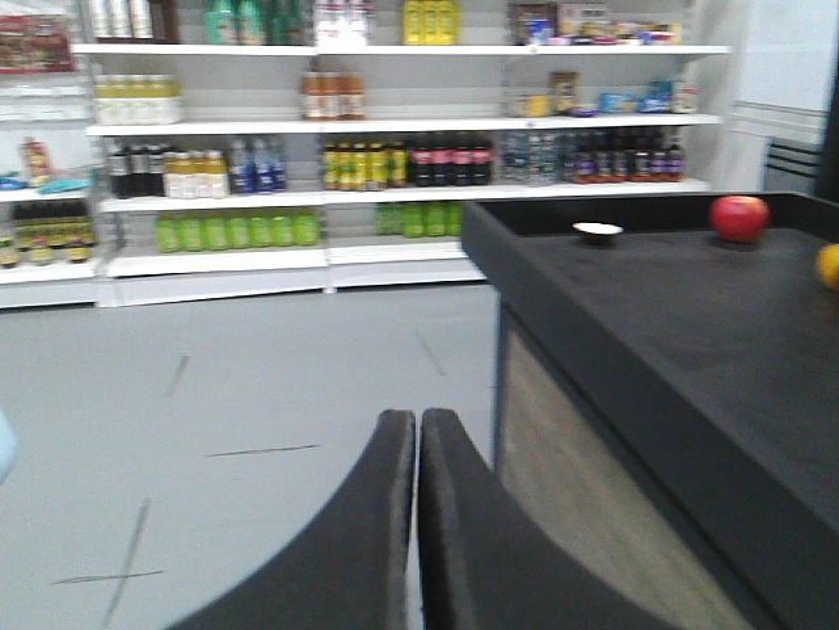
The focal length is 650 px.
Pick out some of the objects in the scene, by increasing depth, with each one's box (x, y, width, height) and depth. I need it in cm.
yellow fruit: [815, 243, 24, 48], 100.5 cm
red apple: [709, 196, 61, 47], 122.3 cm
white shelf: [72, 43, 244, 13], 244.8 cm
green bottle: [205, 0, 34, 45], 247.6 cm
green bottle: [237, 0, 29, 46], 250.5 cm
light blue object: [37, 178, 53, 16], 257.9 cm
white shelf: [105, 244, 221, 34], 278.0 cm
green can: [156, 214, 25, 39], 280.6 cm
green can: [203, 213, 26, 38], 282.9 cm
green can: [225, 211, 27, 38], 288.2 cm
green can: [271, 211, 24, 36], 290.4 cm
green can: [292, 209, 28, 36], 293.3 cm
green can: [402, 202, 23, 36], 306.4 cm

